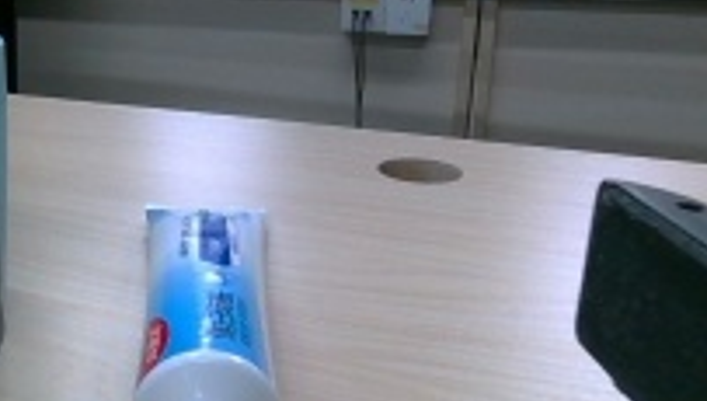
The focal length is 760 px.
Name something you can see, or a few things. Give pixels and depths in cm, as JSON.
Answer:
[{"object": "tube", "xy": [200, 343], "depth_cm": 18.9}]

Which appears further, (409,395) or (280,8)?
(280,8)

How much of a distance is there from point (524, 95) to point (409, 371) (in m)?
1.296

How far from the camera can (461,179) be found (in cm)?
45.0

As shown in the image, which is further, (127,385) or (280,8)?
(280,8)

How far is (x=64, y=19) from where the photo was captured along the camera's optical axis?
1.597 m

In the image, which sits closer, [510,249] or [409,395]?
[409,395]

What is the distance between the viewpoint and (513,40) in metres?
1.458

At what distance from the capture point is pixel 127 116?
0.558 metres

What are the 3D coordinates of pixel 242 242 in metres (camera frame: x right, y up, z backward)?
(-0.043, -0.016, -0.286)

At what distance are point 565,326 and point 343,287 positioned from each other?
0.082 meters

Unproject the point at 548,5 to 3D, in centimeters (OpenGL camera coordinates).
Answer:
(34.3, 35.2, -142.5)

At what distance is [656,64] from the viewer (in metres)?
1.426

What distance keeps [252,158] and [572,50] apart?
43.48 inches

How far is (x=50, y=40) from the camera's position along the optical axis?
1.621 m

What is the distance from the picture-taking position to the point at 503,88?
1495 millimetres

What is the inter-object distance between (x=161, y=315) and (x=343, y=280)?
11.4cm

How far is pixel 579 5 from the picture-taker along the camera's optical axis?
141.4cm
